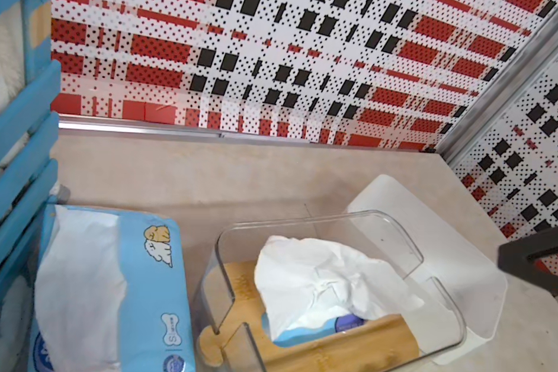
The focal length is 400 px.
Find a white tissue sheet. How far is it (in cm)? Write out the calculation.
Location: (80, 281)
Endpoints: (35, 294), (122, 300)
Size in pixels = sqrt((122 - 35)^2 + (300 - 294)^2) = 87 px
Physical size ≈ 5.2 cm
Distance = focal length * physical size / size in pixels = 400 * 5.2 / 87 = 23.9 cm
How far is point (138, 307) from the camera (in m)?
0.27
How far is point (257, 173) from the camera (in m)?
0.50
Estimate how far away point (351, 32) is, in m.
0.52
